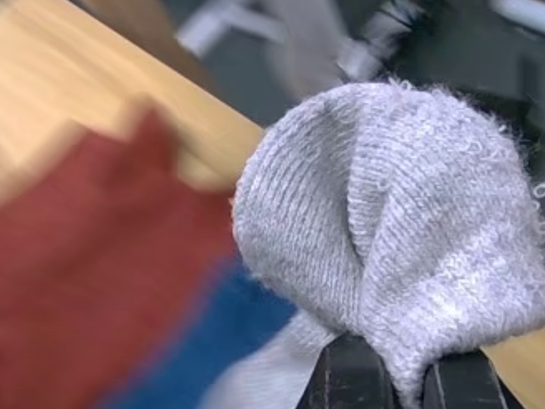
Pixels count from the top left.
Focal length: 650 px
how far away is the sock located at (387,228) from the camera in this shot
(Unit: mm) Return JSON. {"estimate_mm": 88}
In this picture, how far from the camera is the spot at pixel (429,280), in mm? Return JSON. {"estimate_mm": 84}
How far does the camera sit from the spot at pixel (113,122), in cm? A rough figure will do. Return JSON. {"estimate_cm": 38}
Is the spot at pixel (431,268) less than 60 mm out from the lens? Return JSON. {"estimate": false}
